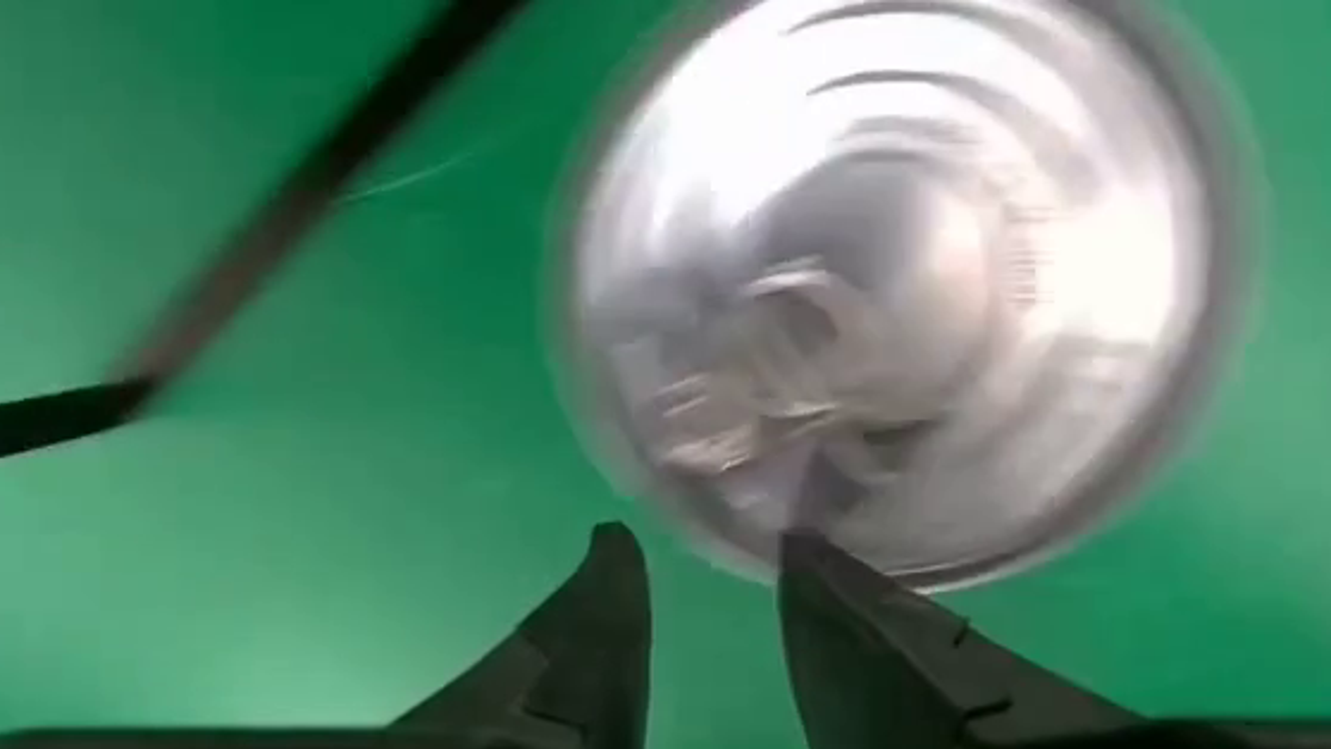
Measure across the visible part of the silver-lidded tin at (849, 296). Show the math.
Physical size: about 11.0 cm
Edge pixels: (554, 296), (1248, 296)
Size in the image = 1248 - 554 = 694 px
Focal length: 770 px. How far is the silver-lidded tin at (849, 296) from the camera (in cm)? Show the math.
Distance = focal length * physical size / size in the image = 770 * 11.0 / 694 = 12.2 cm
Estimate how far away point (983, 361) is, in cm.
12.2
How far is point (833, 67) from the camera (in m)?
0.117
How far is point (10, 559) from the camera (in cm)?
17.9
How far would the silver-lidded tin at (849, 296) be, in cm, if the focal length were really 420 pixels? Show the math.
Distance = focal length * physical size / size in the image = 420 * 11.0 / 694 = 6.7 cm
